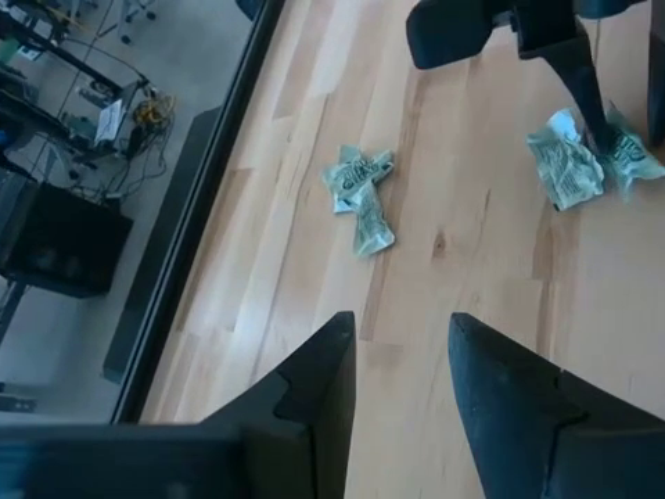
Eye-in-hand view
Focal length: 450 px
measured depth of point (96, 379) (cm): 218.2
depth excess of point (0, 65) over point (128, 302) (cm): 73.5
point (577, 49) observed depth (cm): 19.4
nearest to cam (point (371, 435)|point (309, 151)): point (371, 435)
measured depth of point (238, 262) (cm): 41.2
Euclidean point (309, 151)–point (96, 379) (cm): 219.9
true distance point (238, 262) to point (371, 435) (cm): 20.7
